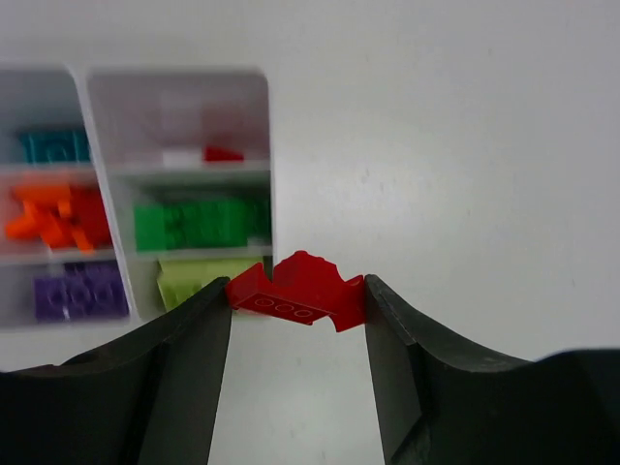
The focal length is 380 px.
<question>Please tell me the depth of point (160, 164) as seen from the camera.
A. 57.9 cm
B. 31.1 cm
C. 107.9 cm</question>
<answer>B. 31.1 cm</answer>
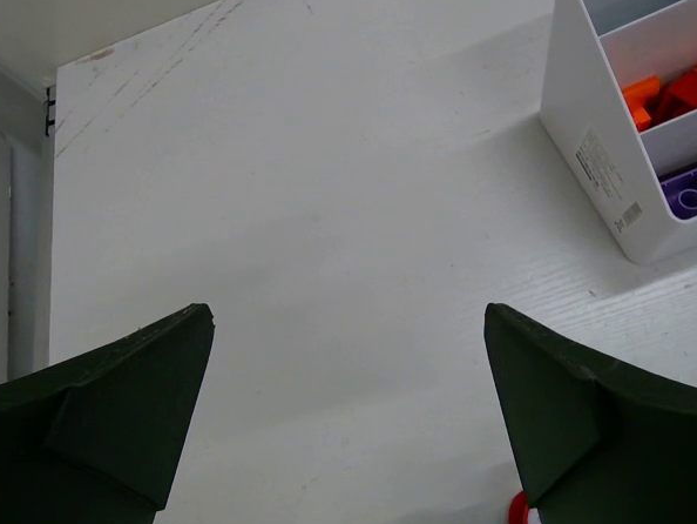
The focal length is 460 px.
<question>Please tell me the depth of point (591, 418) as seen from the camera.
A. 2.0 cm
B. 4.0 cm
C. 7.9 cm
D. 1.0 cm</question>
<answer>C. 7.9 cm</answer>
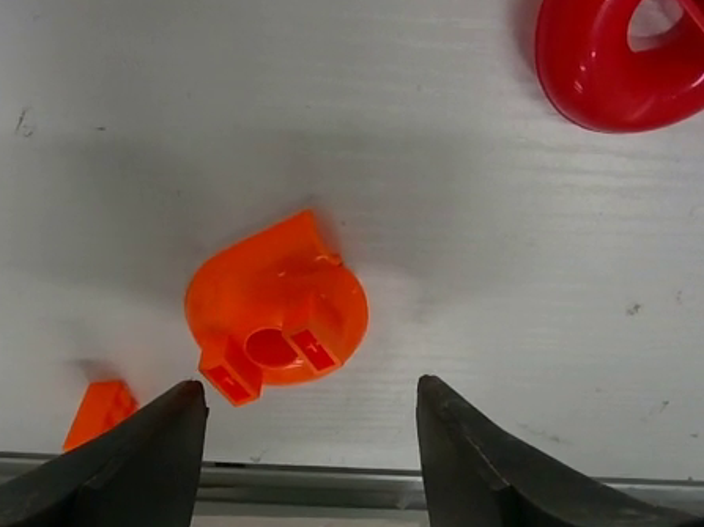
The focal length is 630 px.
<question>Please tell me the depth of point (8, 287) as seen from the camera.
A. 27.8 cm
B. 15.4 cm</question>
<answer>B. 15.4 cm</answer>
